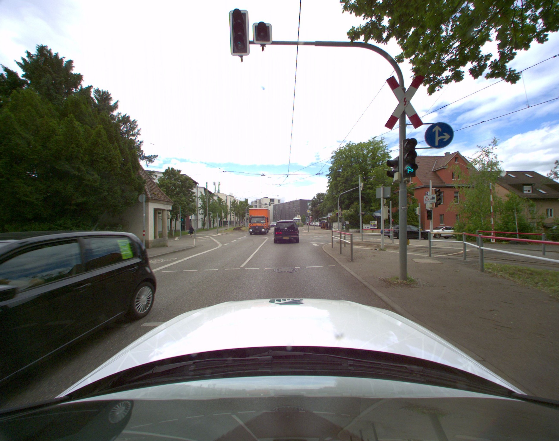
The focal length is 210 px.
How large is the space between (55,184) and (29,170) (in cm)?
85

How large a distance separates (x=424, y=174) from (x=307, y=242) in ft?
89.4

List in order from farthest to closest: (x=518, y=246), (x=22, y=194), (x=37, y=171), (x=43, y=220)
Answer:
(x=518, y=246)
(x=43, y=220)
(x=37, y=171)
(x=22, y=194)

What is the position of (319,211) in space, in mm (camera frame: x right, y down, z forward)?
(13604, -2732, 79639)

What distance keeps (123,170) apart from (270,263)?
9475mm

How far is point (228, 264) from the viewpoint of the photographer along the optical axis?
7.78 metres

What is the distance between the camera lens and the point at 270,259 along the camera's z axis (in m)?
8.57

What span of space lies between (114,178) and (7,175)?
323cm

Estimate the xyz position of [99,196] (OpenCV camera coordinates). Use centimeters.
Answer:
(-861, -107, 977)

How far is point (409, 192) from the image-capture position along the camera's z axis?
2935 centimetres

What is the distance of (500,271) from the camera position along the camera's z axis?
5.31 metres

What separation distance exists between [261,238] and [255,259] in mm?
12701

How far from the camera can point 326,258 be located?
8.21 metres

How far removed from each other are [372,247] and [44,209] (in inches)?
606

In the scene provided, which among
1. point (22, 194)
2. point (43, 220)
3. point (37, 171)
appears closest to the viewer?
point (22, 194)

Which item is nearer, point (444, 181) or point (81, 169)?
point (81, 169)

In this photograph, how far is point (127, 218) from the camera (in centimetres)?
1307

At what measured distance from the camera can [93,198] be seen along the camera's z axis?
9501 millimetres

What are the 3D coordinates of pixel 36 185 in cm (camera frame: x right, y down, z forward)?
(-991, -133, 840)

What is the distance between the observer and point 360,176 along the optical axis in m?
37.3

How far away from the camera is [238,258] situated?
8.99 m

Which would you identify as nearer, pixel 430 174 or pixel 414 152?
pixel 414 152
